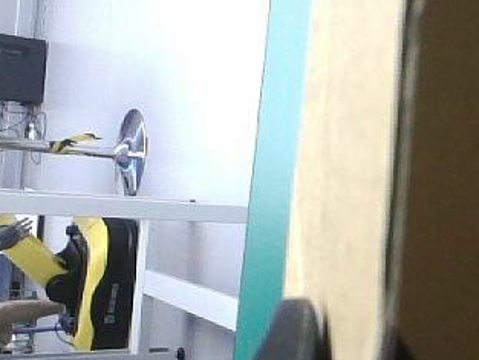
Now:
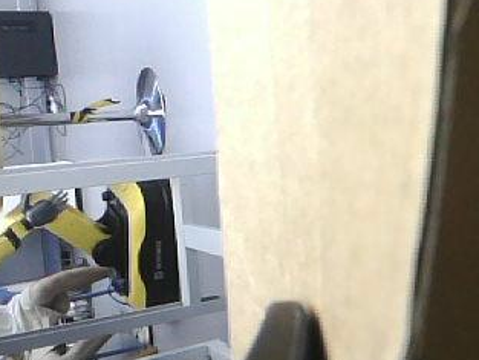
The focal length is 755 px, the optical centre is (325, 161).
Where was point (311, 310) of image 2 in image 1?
moved
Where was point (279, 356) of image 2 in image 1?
on the gripper
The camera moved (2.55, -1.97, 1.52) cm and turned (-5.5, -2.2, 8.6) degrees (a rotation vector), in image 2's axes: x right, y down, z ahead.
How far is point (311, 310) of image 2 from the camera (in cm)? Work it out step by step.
Match in image 1: it moved, so can't triangulate
Estimated depth ≈ 10.7 cm
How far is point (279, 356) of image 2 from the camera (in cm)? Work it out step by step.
Match in image 1: it moves with the camera, so can't triangulate
Estimated depth ≈ 9.7 cm
